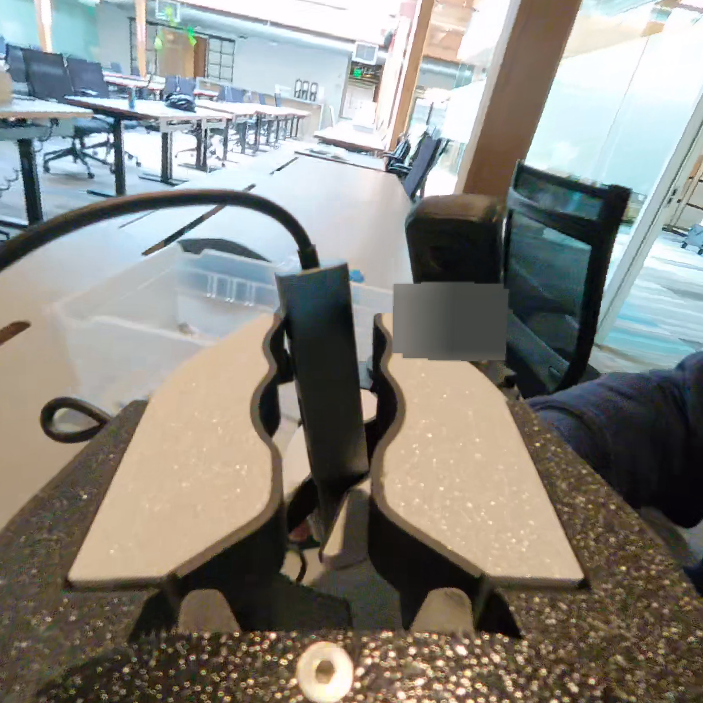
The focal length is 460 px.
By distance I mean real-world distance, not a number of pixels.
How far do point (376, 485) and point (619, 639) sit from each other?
36 mm

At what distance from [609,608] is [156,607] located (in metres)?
0.058

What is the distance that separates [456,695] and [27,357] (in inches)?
20.47

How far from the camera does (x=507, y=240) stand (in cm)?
130.5

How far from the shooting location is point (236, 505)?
7.0 cm

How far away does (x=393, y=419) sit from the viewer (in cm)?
9.4

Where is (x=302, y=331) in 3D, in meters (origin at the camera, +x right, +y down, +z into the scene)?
(-0.015, -0.006, 0.135)

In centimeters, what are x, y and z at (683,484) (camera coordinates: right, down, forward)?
(25.9, 10.5, 37.3)

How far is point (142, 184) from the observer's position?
14.818 ft

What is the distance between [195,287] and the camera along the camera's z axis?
1.779ft

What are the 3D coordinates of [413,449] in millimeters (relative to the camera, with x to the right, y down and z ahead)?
(11, 17, 82)

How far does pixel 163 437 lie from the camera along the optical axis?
0.082m

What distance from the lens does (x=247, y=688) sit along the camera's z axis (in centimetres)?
4.6

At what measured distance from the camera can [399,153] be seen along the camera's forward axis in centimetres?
501.4

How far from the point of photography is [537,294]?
1.211 metres

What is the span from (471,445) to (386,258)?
1020 mm
